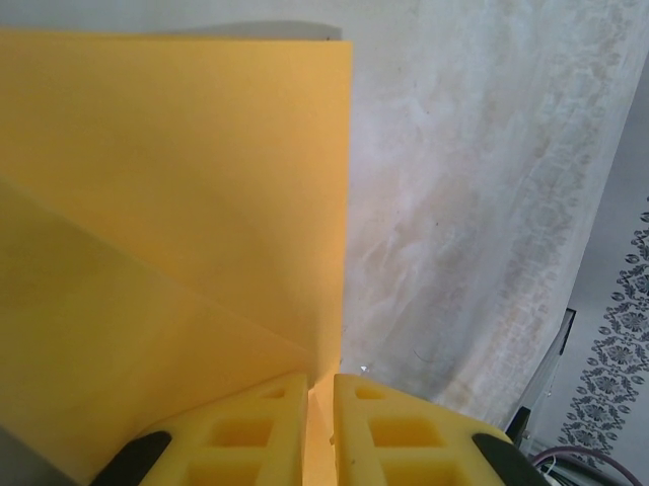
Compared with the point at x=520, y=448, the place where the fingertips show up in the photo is higher.
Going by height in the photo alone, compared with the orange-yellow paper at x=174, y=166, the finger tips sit lower.
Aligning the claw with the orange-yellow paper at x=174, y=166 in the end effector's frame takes 2.0 centimetres left and 5.8 centimetres up.
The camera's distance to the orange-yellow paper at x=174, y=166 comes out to 5.4 centimetres.
